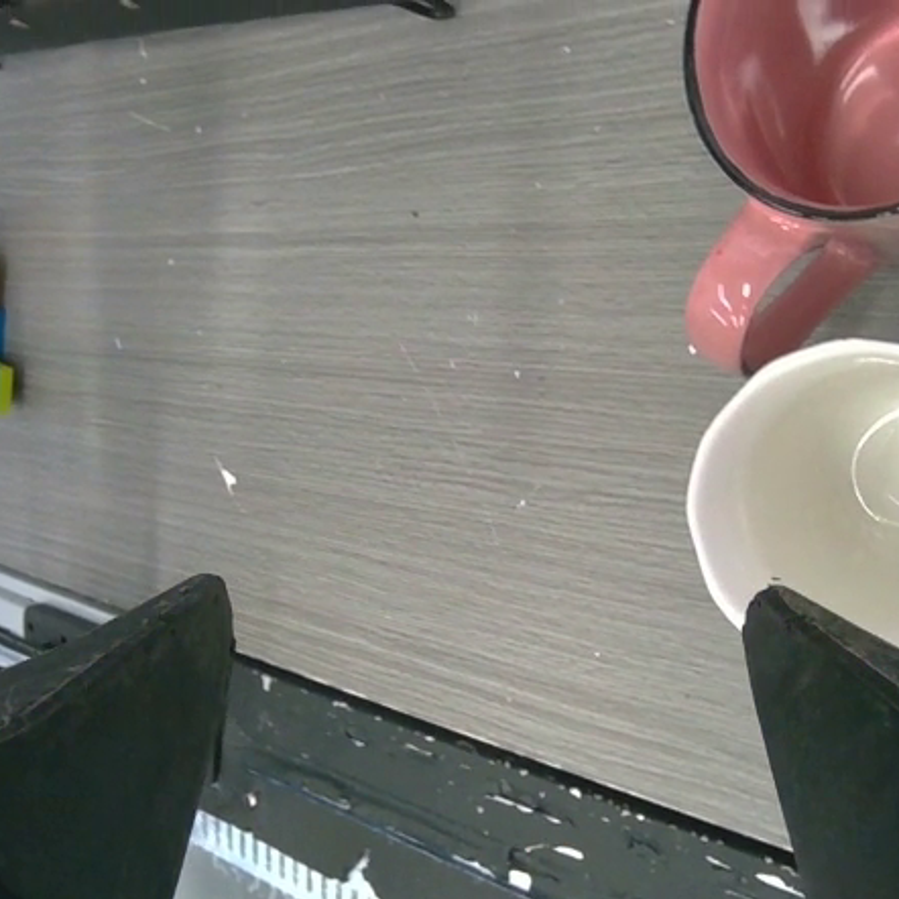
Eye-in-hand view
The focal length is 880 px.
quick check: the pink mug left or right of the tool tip right
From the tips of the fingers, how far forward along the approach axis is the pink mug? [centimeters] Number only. 20
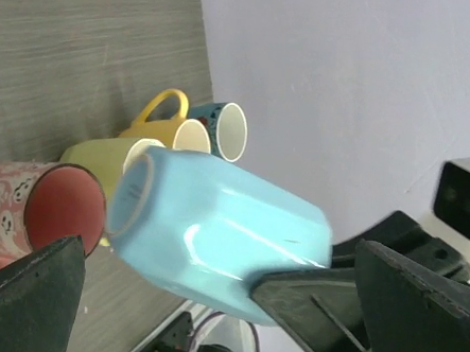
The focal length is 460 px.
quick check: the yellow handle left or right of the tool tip left
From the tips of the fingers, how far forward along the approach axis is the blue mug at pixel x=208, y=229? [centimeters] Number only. 4
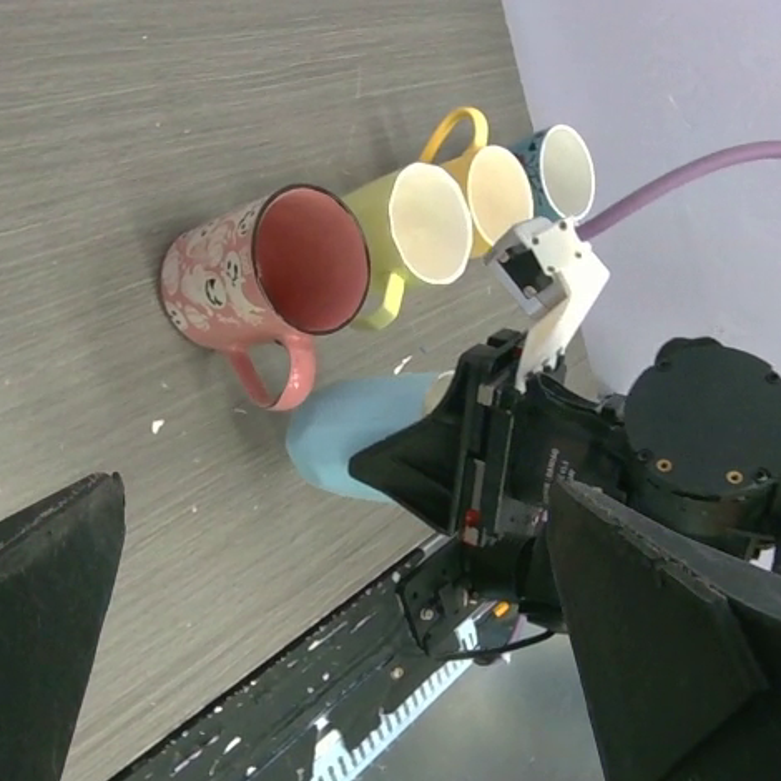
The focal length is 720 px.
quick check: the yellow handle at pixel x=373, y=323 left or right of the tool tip right
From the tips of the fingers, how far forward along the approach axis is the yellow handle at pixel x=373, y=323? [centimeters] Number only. 27
